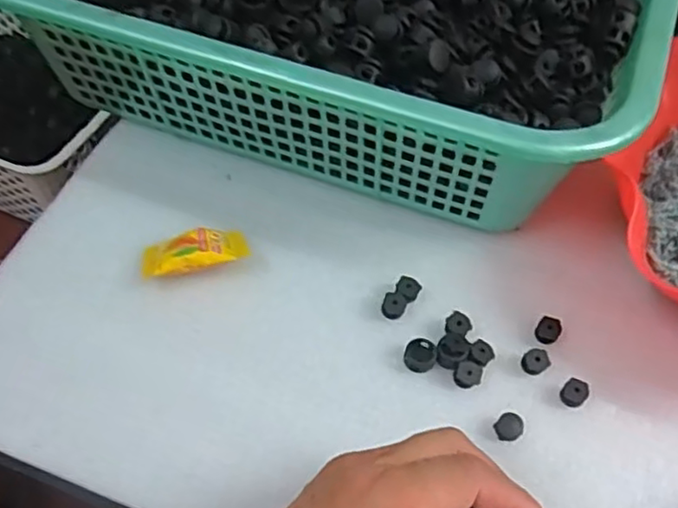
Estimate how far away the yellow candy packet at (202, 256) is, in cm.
37.3
